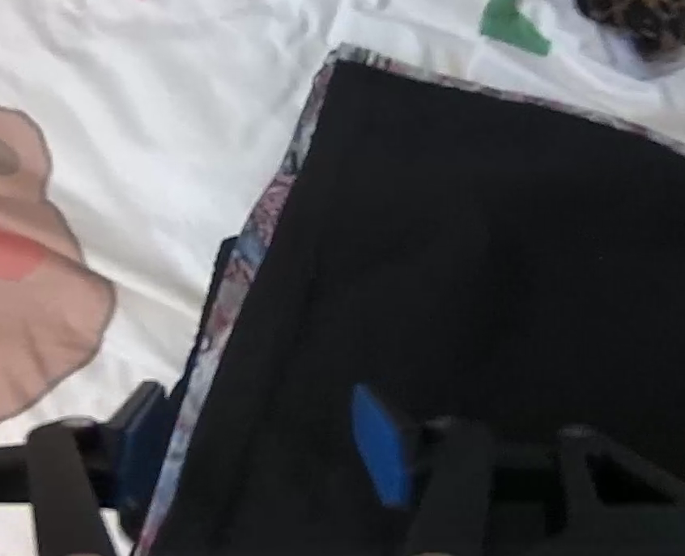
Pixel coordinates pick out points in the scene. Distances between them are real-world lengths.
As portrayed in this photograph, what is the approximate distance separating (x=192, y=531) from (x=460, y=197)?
0.181 meters

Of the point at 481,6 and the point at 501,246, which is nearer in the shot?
the point at 501,246

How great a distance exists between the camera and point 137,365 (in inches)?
10.16

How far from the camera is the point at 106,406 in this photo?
0.827 ft

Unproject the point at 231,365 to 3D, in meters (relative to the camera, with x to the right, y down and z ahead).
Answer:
(-0.040, 0.032, 0.218)

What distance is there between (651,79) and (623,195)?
0.098 meters

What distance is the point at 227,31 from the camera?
1.004ft

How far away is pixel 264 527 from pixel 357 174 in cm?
15.1

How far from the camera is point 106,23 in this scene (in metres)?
0.301

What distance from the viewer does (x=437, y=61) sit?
0.310 m

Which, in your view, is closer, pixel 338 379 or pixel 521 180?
pixel 338 379

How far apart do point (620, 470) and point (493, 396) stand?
0.516 ft

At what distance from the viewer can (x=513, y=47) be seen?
31.5cm

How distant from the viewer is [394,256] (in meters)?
0.241

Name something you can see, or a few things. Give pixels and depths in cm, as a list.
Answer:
- cream bear-print sheet (23, 72): 28.8 cm
- black folded garment (476, 266): 25.3 cm

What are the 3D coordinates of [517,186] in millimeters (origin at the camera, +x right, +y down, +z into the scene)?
(85, -43, 280)

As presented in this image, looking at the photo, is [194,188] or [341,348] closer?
[341,348]

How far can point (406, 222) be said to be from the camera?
0.820 feet
